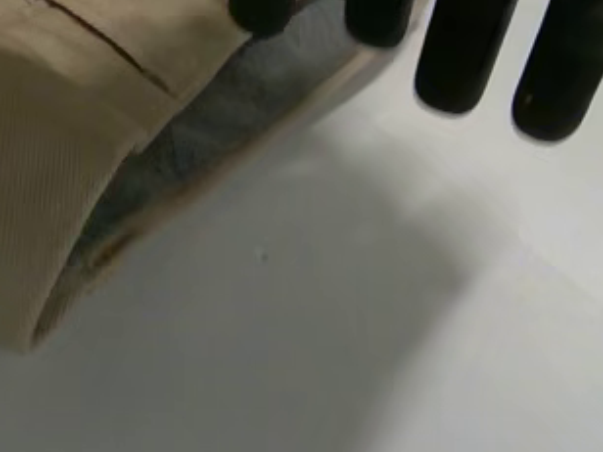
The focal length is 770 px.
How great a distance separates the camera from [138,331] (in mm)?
127

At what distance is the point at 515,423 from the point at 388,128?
92 mm

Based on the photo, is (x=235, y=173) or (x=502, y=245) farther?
(x=502, y=245)

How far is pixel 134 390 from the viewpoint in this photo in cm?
11.9

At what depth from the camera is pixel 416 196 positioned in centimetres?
19.3

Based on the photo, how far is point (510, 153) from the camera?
0.239 meters

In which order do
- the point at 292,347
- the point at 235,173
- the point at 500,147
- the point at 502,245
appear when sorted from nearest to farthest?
1. the point at 292,347
2. the point at 235,173
3. the point at 502,245
4. the point at 500,147

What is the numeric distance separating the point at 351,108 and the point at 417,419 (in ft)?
0.325

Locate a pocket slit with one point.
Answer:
[63,20]

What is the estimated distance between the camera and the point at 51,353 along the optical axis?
0.385 feet

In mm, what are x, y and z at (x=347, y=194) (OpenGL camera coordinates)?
(11, 7, -180)

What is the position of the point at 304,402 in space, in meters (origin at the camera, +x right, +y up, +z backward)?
(0.000, -0.030, -0.131)

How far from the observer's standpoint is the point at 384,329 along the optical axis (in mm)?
152

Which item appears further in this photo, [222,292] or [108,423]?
[222,292]

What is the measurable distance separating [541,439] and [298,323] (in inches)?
2.05

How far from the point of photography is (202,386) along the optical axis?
0.124 m

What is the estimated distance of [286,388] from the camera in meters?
0.132

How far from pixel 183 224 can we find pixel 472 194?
90 mm
